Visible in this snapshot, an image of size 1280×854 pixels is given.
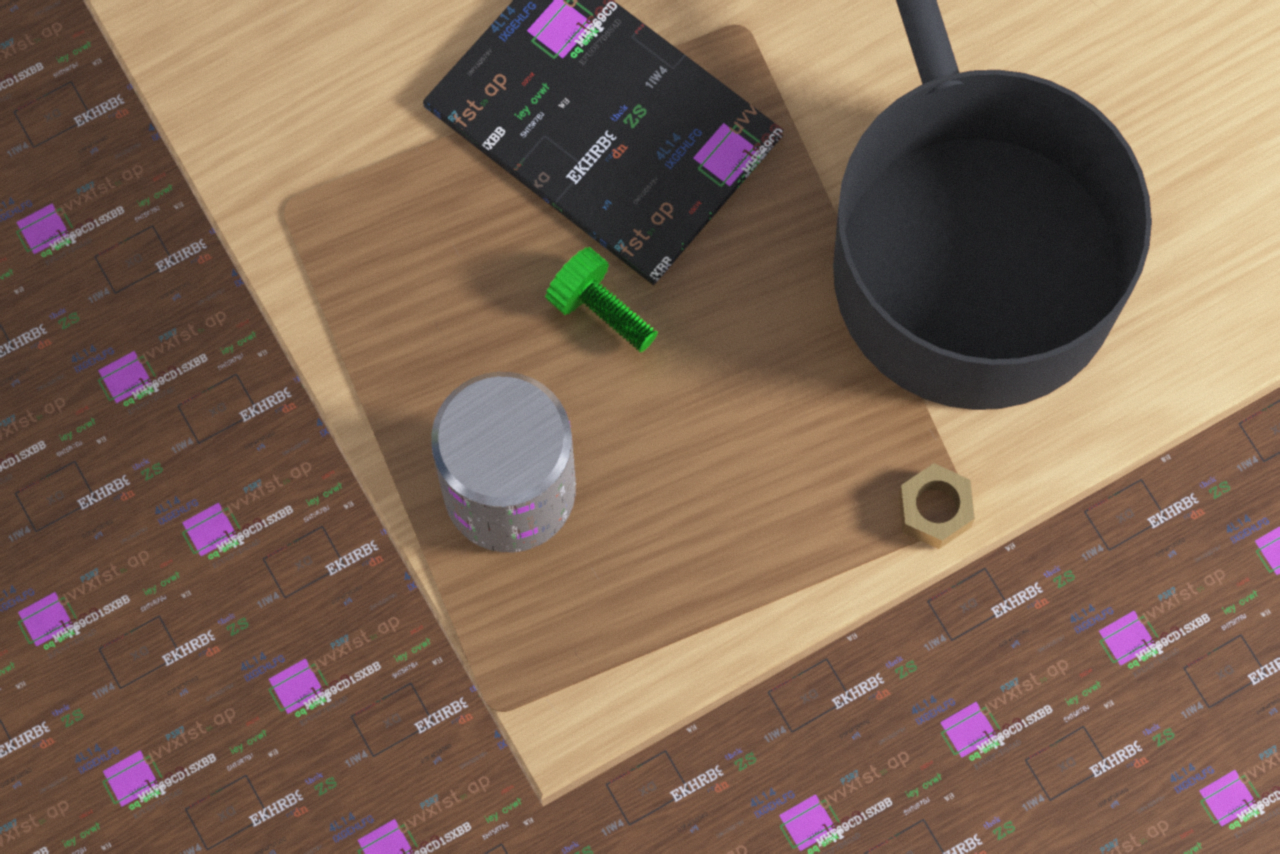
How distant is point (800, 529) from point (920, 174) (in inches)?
8.71

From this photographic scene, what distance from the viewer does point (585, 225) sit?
5.909 feet

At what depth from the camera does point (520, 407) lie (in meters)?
1.666

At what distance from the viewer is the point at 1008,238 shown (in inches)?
71.01

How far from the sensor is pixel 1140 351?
70.54 inches

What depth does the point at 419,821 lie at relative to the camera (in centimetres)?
254.9

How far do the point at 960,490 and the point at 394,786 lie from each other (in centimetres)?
93.0

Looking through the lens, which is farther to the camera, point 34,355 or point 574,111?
point 34,355

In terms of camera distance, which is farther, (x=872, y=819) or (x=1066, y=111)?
(x=872, y=819)

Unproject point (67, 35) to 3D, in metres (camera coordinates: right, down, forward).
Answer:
(-0.497, -0.340, 2.739)

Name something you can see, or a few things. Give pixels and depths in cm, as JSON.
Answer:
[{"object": "pot", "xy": [986, 230], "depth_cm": 180.5}, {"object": "nut", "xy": [944, 484], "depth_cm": 175.3}]

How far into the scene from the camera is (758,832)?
2.546m

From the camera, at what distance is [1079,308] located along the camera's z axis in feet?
5.879

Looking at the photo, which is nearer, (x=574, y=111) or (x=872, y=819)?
(x=574, y=111)

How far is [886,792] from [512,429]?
976mm

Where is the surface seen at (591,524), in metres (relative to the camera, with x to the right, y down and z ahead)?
(-0.027, 0.054, 1.762)

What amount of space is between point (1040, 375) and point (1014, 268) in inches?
3.82

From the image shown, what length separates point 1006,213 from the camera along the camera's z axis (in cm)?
180.8
